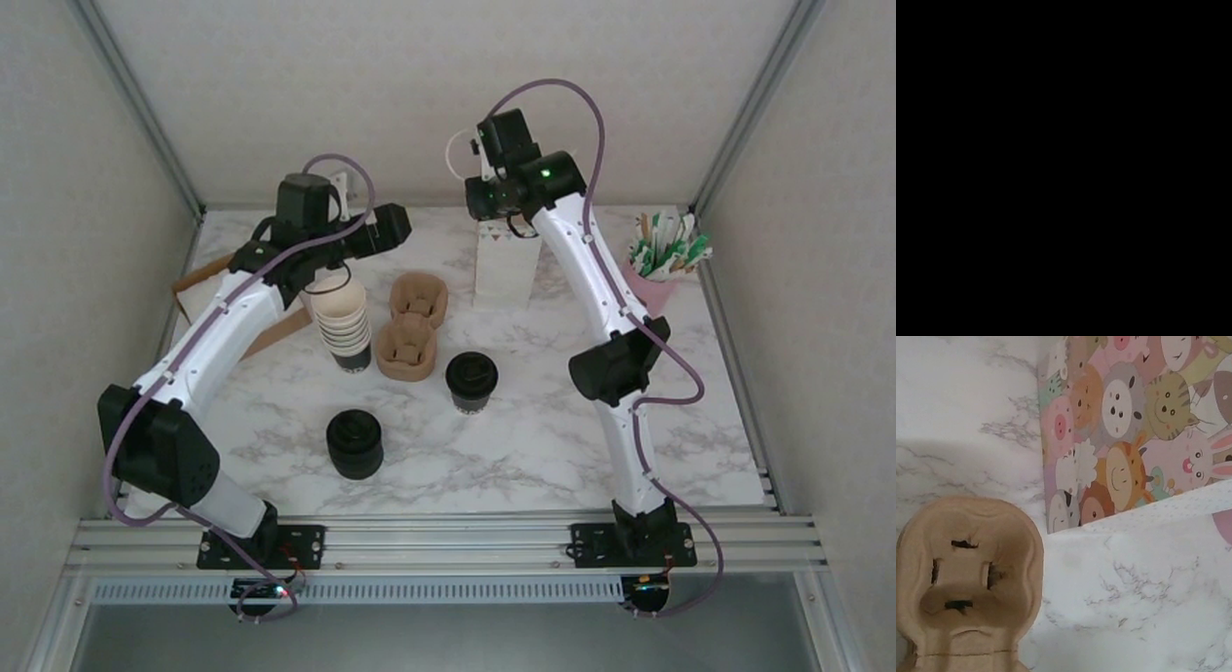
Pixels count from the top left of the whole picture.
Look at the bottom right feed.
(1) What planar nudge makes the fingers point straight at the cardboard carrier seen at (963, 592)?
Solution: 9.0 centimetres left; 17.6 centimetres down
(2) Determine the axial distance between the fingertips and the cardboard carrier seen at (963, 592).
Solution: 13.8 centimetres
